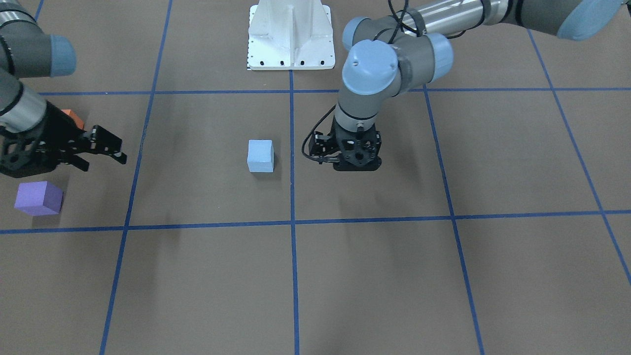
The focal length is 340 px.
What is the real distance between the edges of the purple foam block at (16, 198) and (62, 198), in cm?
8.4
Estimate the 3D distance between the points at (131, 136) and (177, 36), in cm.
36.9
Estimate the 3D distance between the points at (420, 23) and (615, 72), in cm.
87.8
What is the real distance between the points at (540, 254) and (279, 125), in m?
0.740
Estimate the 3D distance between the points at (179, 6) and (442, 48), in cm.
94.0
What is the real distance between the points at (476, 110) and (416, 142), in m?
0.224
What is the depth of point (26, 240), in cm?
78.5
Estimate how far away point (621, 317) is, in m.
0.780
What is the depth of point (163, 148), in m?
0.903
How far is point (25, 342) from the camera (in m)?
0.699
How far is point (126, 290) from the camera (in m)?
0.753
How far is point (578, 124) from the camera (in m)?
1.008
